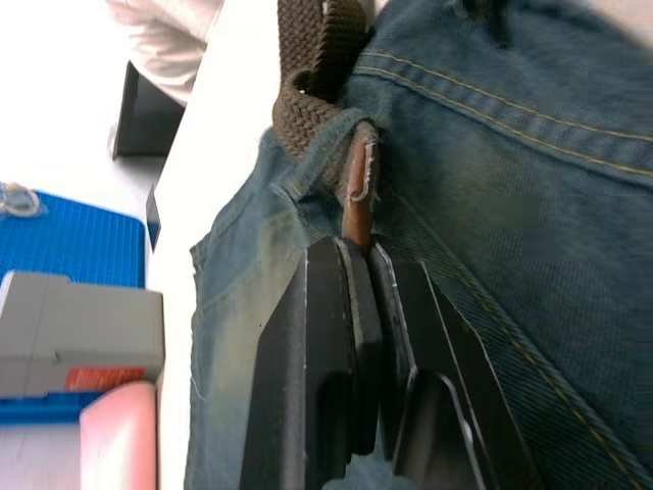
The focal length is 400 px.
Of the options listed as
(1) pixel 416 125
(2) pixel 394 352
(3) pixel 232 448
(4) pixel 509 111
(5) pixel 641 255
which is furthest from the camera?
(3) pixel 232 448

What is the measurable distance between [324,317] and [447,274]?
0.07 m

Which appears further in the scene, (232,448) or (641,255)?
(232,448)

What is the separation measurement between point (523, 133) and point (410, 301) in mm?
70

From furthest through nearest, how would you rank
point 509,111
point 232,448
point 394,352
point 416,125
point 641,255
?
point 232,448 → point 416,125 → point 509,111 → point 641,255 → point 394,352

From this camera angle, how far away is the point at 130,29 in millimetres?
784

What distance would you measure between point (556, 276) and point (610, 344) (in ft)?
0.06

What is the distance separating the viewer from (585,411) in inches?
3.24

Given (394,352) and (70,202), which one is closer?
(394,352)

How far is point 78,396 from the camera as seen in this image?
0.45 metres

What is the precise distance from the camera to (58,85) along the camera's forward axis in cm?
87.5

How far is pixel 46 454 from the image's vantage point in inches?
18.40

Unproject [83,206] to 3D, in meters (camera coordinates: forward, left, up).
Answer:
(0.671, 0.404, 0.062)

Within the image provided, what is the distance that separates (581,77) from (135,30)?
895mm

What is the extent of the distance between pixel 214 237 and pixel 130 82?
72.5 centimetres

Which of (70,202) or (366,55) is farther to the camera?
(70,202)

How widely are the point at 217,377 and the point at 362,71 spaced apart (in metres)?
0.24

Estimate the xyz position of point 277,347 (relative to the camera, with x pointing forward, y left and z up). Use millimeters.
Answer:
(62, 7, -16)

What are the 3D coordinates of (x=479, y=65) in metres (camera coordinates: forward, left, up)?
(0.126, -0.049, 0.056)

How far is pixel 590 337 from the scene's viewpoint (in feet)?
0.28

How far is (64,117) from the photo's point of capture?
33.18 inches

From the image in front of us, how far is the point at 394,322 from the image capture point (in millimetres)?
64

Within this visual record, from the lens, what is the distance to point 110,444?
16.11 inches
